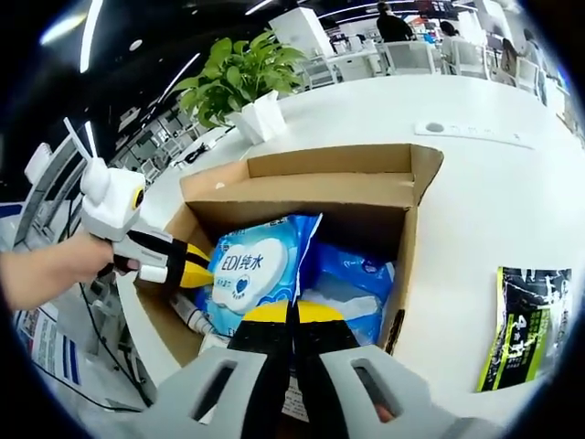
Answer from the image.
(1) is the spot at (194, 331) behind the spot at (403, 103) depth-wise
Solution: no
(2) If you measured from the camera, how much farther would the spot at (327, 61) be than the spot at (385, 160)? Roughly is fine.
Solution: 78 inches
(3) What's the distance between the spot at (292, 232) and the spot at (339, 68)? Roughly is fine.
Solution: 124 inches
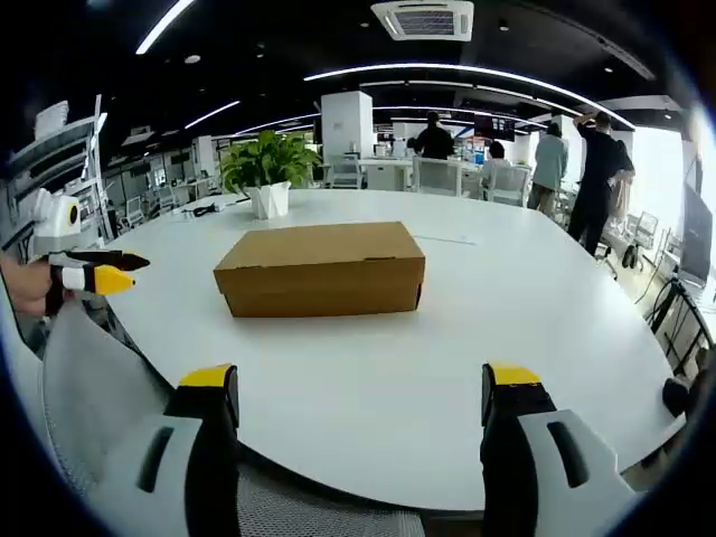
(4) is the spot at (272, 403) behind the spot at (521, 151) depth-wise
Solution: no
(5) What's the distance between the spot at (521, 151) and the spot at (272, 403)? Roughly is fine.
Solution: 268 inches
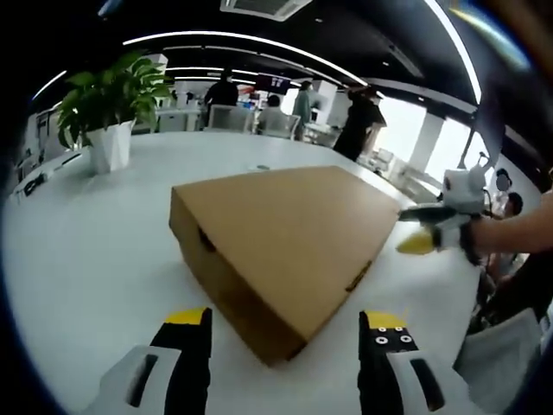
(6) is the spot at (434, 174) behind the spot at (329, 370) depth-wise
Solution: yes
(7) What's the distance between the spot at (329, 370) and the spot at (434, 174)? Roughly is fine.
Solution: 186 inches
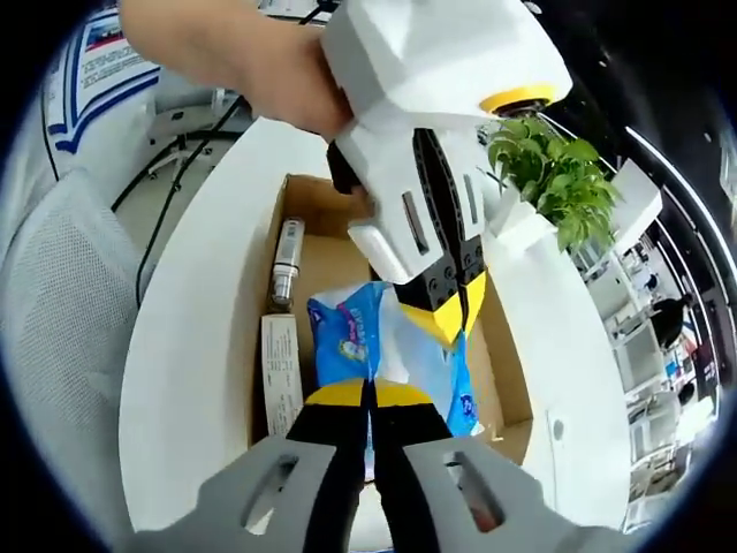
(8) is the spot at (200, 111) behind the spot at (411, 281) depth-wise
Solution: yes
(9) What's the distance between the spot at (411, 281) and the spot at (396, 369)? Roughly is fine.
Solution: 2 inches
